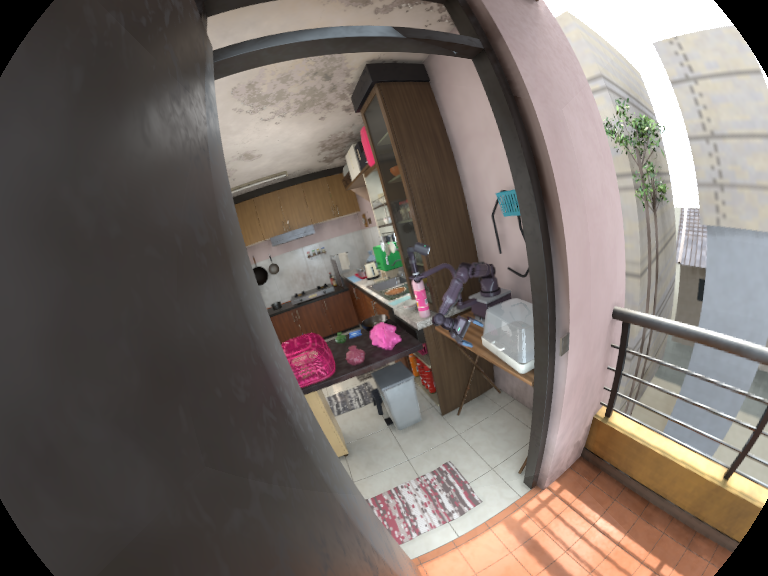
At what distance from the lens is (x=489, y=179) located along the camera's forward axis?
1.40m

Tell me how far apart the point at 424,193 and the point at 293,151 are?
1.98 meters

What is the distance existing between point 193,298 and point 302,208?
4071 millimetres

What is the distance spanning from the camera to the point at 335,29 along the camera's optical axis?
1.356 ft

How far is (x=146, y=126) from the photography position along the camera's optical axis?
11.5cm

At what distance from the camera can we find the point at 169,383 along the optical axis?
10.6cm

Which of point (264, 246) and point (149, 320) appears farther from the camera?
point (264, 246)

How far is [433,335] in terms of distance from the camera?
68.33 inches

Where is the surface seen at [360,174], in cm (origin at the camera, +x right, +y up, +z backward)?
(-25.3, 122.0, -265.3)

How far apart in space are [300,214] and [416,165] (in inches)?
111.29

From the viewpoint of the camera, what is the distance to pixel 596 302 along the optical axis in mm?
769

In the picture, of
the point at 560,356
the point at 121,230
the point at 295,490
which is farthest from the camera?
the point at 560,356

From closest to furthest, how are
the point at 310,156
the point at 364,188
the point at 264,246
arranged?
the point at 310,156, the point at 364,188, the point at 264,246

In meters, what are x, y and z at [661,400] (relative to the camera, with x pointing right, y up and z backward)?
(11.251, -4.561, -5.668)

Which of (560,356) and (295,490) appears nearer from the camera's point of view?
(295,490)

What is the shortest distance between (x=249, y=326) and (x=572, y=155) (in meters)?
0.97

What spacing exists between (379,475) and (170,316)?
1834mm

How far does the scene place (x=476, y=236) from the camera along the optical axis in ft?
5.64

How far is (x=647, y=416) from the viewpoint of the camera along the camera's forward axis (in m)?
5.56

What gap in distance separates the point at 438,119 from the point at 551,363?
1.61 metres

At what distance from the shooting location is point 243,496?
120 mm

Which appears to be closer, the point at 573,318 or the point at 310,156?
the point at 573,318

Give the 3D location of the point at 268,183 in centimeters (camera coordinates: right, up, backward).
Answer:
(-180.1, 163.0, -362.9)
